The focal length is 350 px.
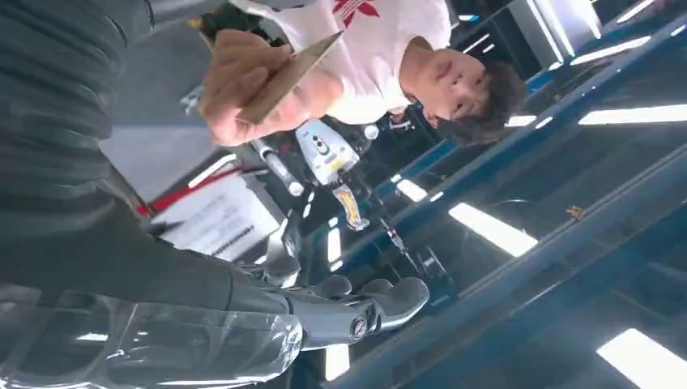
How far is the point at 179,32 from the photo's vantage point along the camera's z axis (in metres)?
2.331

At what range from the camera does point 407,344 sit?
227.6 centimetres

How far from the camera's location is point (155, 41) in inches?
88.42

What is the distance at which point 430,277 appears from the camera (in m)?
2.095
